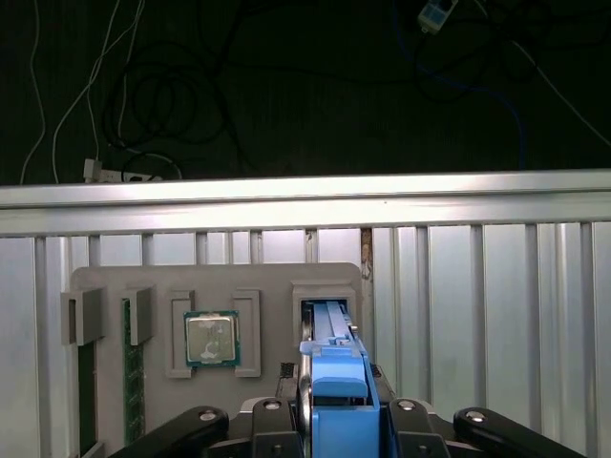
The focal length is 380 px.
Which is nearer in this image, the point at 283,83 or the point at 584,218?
the point at 584,218

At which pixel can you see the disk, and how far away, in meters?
(336, 377), 0.116 meters

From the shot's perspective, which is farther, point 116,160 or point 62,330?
point 116,160

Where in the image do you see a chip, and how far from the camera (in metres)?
[211, 338], 0.254 metres

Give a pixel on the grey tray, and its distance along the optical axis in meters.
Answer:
(268,287), 0.265 meters

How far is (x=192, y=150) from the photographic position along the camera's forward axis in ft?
3.656

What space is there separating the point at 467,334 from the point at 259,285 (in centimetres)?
15.5

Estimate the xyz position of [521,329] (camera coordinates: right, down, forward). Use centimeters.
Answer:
(15.8, 7.0, 27.2)

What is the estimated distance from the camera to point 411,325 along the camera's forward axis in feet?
0.897

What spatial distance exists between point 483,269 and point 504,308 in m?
0.032

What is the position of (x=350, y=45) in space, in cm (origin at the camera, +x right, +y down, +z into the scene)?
(13.4, -55.6, 110.5)

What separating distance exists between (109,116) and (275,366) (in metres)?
1.125

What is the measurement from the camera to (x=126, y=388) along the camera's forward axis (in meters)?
0.239

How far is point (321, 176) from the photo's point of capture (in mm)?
273

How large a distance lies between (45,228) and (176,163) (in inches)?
34.82

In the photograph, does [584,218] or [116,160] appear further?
[116,160]

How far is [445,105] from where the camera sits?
1105mm

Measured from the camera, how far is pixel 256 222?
0.275 metres

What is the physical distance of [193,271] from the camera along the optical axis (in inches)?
10.48

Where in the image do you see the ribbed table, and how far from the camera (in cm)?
(476, 305), 27.3 cm

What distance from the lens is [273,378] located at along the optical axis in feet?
0.866
